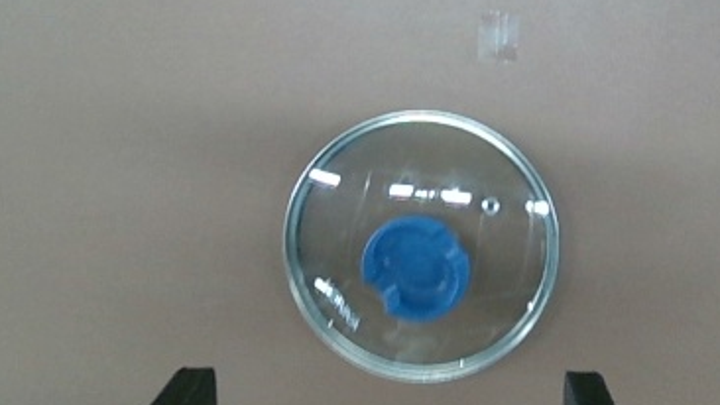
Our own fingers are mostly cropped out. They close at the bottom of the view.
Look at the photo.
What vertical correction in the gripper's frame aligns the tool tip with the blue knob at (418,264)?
48 millimeters down.

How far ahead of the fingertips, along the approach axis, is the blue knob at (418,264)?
265 millimeters.

